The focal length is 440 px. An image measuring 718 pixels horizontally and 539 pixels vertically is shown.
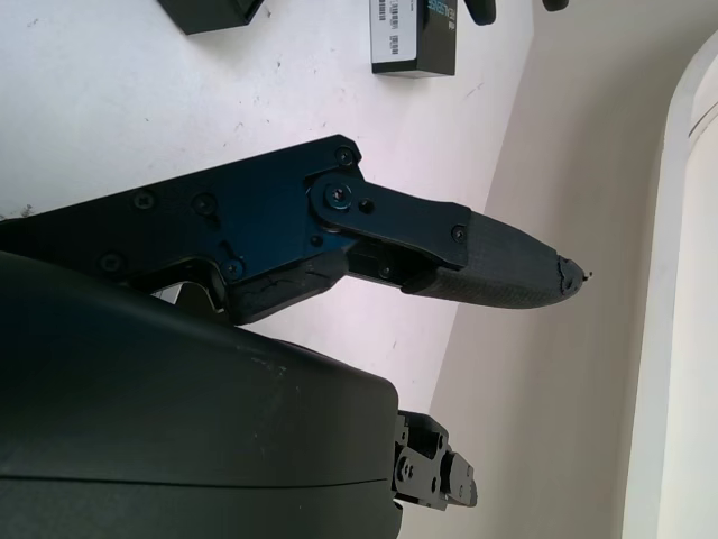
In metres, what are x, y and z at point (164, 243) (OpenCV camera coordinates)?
(-0.034, -0.005, 0.074)

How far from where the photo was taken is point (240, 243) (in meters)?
0.081

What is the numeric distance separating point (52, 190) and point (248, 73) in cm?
12.3

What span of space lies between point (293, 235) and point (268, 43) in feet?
0.699

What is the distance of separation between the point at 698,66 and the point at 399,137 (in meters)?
0.740

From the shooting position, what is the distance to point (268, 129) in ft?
0.861

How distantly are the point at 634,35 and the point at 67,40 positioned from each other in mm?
1184

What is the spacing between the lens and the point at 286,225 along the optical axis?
0.086 m

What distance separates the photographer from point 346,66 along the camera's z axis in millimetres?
328

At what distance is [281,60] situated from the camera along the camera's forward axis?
0.264 m

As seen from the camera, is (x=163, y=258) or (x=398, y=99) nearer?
(x=163, y=258)

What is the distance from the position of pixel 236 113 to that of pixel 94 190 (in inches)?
3.51

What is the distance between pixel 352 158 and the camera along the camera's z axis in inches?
3.74

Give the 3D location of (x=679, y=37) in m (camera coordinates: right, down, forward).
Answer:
(0.686, -0.515, 0.963)

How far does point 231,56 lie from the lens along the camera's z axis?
23.1 cm

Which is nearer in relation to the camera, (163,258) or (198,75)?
(163,258)

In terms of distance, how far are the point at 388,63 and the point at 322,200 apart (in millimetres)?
292

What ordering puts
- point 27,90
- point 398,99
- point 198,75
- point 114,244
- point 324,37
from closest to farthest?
point 114,244 < point 27,90 < point 198,75 < point 324,37 < point 398,99

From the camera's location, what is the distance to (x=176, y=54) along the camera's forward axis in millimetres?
202

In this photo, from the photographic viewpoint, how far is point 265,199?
0.085 metres

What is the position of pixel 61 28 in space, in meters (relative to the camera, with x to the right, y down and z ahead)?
(-0.112, -0.089, 0.160)

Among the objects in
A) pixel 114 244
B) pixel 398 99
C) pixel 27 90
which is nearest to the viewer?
pixel 114 244

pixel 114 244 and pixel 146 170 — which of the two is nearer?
pixel 114 244
